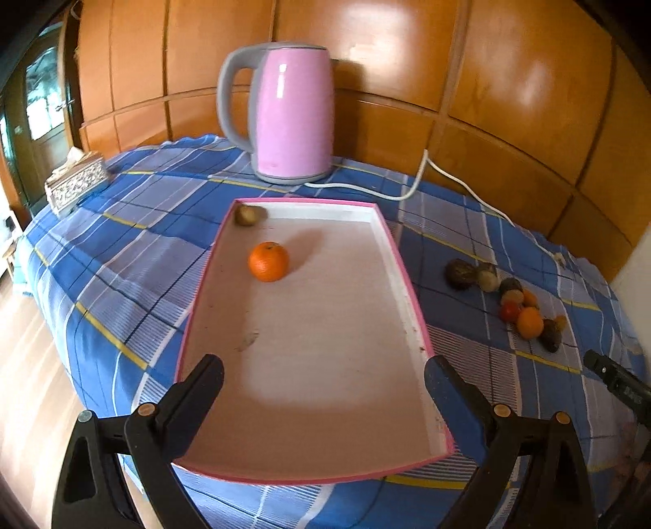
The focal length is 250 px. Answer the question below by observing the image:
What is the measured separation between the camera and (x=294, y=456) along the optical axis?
0.140m

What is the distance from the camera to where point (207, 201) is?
1.131 ft

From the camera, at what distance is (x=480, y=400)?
0.068 metres

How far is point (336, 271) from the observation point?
0.261 m

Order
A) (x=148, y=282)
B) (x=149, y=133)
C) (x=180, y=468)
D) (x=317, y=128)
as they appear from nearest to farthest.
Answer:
1. (x=180, y=468)
2. (x=148, y=282)
3. (x=317, y=128)
4. (x=149, y=133)

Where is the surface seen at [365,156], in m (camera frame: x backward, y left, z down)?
(-0.497, -0.093, -0.282)

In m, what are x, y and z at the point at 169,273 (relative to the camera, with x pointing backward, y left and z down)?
(-0.239, 0.171, -0.011)

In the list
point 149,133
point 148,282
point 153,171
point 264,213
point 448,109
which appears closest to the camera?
point 148,282

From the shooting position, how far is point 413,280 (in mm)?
272

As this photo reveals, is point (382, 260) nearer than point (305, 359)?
No

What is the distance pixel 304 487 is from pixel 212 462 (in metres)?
0.066

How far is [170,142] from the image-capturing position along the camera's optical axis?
0.587m

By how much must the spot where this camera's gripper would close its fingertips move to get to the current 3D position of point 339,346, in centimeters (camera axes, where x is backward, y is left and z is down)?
(-7.3, -1.4, 1.8)

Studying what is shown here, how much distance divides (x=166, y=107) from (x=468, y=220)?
87.1cm

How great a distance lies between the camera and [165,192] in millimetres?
369

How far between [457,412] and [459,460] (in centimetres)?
13.3

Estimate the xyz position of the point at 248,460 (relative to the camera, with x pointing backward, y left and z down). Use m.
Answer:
(-0.134, 0.051, 0.120)

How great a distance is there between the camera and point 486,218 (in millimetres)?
400

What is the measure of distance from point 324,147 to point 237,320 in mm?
310

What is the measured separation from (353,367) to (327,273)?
0.343 feet

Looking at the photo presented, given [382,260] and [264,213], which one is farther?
[264,213]

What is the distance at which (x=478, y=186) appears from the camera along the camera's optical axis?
446mm

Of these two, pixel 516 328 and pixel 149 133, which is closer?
pixel 516 328

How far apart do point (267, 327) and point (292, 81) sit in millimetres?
331

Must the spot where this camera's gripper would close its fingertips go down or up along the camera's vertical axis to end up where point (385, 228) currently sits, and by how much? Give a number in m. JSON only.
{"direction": "up", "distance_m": 0.099}

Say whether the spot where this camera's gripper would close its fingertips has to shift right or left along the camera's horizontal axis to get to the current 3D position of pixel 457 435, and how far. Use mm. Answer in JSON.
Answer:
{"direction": "right", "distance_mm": 48}

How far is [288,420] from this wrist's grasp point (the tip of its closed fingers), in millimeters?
73
